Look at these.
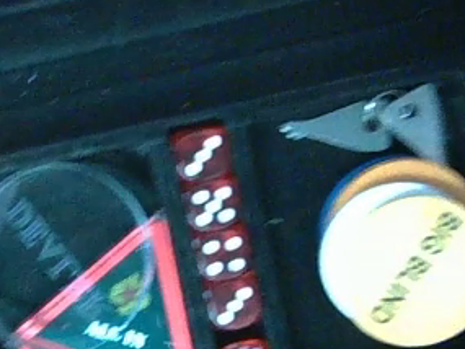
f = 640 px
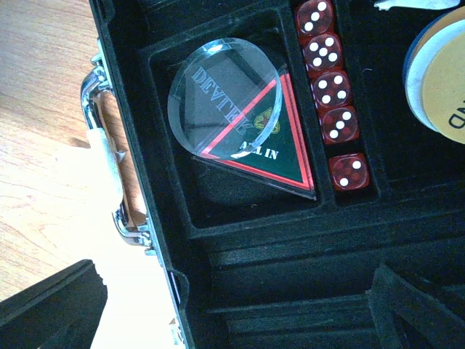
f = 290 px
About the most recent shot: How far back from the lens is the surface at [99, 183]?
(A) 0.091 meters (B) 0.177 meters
(B)
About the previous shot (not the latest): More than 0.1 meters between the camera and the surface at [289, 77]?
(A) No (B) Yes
(B)
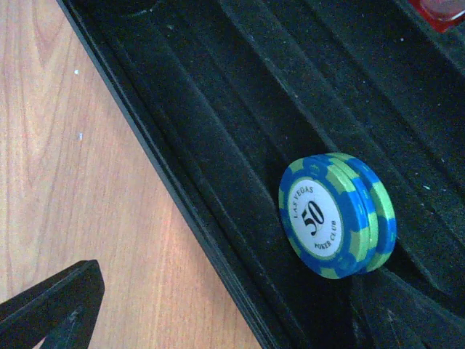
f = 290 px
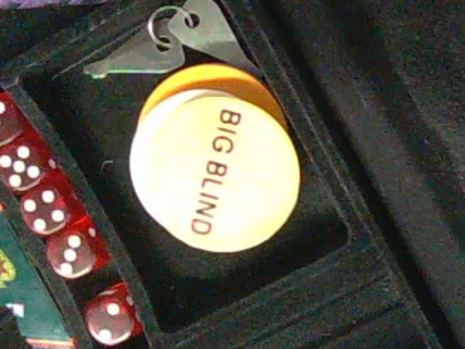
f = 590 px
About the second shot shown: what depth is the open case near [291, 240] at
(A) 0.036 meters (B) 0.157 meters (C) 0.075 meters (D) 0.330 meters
(B)
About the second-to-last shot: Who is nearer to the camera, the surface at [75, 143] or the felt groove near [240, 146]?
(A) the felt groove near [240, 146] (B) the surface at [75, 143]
(A)
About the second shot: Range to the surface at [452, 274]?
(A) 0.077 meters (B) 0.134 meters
(B)
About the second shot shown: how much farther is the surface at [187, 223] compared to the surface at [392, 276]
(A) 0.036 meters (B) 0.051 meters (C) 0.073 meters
(C)
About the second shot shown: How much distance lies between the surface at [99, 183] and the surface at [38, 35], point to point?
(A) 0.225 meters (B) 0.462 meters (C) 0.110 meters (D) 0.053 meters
(C)
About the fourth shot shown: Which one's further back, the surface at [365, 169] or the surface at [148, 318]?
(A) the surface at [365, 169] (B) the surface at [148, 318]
(B)
